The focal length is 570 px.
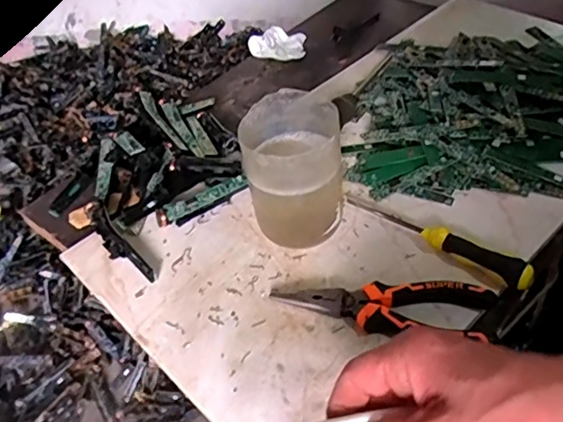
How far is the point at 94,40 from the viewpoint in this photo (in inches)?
55.31

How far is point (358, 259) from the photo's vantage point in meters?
0.455

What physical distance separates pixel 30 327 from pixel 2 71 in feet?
2.479

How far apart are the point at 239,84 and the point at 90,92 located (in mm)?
771

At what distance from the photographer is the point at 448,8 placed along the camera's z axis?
2.261 ft

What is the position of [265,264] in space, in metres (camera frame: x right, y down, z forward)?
(-0.013, 0.043, 0.460)

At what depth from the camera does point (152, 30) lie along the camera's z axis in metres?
1.379

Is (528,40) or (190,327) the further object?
(528,40)

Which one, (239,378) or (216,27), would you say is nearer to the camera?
(239,378)

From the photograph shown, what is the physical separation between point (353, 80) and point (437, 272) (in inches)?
10.63

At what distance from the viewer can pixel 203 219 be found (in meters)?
0.502

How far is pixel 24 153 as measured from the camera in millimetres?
1239

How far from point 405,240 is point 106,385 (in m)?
0.586

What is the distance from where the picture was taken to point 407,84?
1.911 ft

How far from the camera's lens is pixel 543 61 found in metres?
0.577

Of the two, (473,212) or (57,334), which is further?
(57,334)

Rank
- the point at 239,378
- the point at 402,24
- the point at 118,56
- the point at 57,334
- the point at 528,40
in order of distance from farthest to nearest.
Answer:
the point at 118,56
the point at 57,334
the point at 402,24
the point at 528,40
the point at 239,378

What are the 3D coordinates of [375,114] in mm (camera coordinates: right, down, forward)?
(95, -98, 573)

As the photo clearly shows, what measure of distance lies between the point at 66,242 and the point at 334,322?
0.849 feet

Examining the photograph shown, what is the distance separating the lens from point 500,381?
0.840ft

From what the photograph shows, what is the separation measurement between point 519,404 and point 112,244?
0.339 m

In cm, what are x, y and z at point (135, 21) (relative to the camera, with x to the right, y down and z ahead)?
(-35.5, -46.3, 138.1)

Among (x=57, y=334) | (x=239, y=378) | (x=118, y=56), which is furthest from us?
(x=118, y=56)
